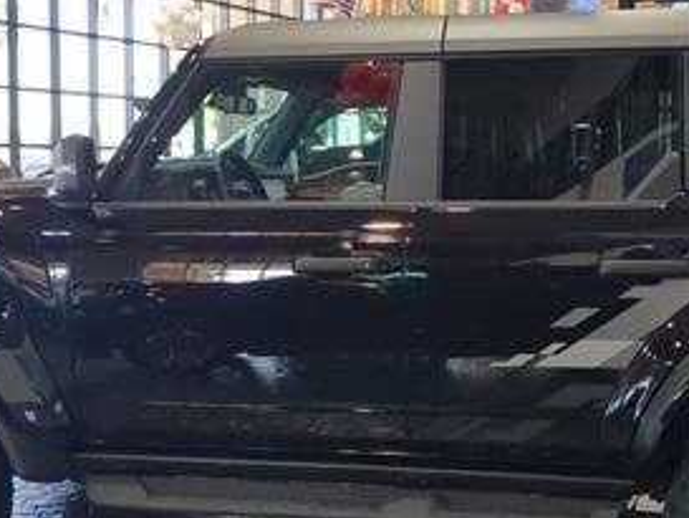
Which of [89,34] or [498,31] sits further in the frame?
[89,34]

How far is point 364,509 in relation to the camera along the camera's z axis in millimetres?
3440

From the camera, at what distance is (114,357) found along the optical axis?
358 centimetres

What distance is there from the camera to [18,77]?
17179 mm

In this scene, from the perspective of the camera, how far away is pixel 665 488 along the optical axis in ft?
11.2

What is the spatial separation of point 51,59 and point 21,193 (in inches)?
566

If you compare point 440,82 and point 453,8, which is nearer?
point 440,82

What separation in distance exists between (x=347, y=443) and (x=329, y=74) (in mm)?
977

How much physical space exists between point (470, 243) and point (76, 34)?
15753 millimetres

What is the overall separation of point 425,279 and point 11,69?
14605 mm

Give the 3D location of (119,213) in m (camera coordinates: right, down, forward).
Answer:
(-0.60, -0.12, 3.60)

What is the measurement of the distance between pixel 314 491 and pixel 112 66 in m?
16.2

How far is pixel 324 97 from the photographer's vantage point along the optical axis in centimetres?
355

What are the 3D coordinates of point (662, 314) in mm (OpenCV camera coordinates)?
(766, 134, 3164)

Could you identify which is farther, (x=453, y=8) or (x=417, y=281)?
(x=453, y=8)

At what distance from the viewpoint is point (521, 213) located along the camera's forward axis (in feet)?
10.8

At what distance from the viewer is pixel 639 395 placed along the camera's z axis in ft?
10.5

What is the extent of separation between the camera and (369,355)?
11.1ft

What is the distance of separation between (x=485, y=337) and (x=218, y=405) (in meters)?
0.75

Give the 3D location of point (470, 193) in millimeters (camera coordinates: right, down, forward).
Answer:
(323, -167, 3380)

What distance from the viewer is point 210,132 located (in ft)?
12.0
